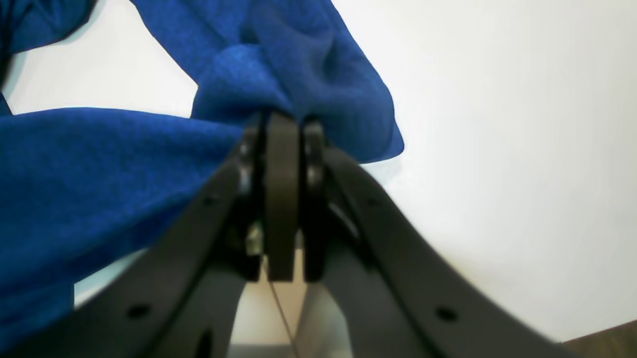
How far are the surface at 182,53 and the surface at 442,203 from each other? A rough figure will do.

~168 mm

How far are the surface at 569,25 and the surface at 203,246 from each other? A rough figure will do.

~238 mm

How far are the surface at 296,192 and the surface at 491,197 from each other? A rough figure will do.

~165 mm

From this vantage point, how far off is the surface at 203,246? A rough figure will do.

70 mm.

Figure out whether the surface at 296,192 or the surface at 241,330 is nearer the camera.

That's the surface at 296,192.

